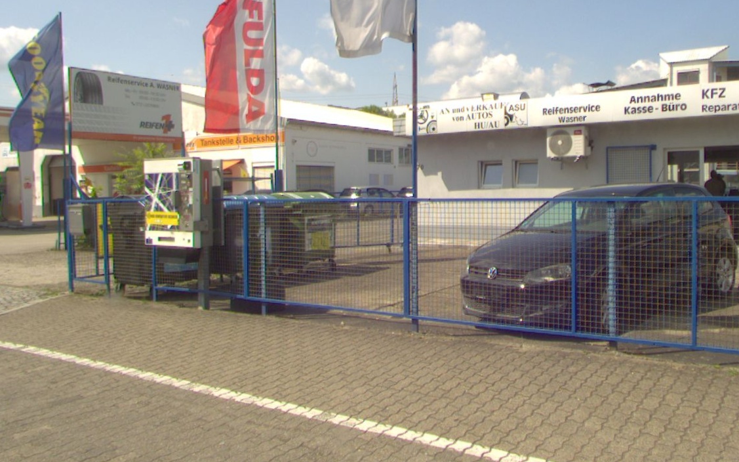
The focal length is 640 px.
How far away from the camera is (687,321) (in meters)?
6.44

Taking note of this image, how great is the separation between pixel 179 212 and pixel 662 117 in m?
9.82

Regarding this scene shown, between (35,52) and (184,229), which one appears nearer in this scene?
(184,229)

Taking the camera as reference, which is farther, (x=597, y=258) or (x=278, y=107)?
(x=278, y=107)

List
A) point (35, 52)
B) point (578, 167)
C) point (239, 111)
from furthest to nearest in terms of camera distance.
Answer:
point (35, 52), point (578, 167), point (239, 111)

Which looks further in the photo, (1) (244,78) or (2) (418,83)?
(1) (244,78)

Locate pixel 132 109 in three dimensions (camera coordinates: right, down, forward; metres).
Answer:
(-3.74, -1.88, 10.66)

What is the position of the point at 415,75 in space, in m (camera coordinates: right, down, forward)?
(0.45, -1.46, 6.21)

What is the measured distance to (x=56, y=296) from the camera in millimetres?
9469

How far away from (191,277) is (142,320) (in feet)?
8.55

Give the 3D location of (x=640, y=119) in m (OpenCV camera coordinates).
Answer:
(5.72, -2.25, 12.99)

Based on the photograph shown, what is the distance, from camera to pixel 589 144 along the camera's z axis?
14196mm

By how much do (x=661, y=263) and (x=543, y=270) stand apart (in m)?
1.36

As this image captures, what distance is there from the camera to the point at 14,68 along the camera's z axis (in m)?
17.8

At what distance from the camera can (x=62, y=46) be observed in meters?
17.9

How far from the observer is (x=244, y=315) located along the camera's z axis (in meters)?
7.60

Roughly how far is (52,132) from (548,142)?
1305cm

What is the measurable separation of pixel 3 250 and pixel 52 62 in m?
5.00

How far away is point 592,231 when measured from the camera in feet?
16.9

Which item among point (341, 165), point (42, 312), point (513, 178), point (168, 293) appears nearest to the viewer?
point (42, 312)

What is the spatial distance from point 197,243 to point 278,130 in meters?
5.90

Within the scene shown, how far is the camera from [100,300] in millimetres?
9138

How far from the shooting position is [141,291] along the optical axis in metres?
10.6
